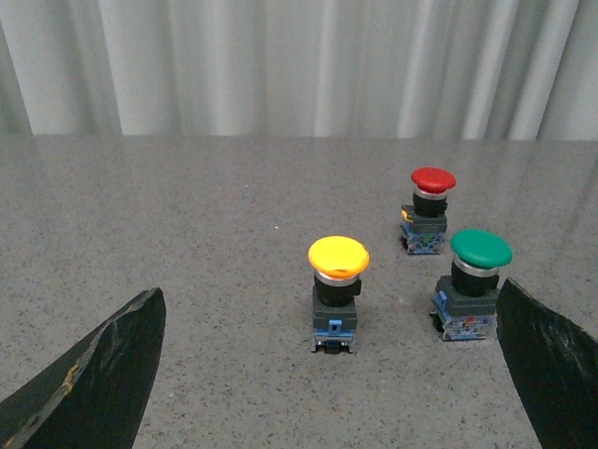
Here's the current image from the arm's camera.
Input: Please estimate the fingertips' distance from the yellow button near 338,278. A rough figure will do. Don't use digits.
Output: Fifteen centimetres
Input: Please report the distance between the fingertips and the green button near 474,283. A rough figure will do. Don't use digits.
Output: Twenty centimetres
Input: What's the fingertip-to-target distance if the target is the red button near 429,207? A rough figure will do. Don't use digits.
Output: Twenty-eight centimetres
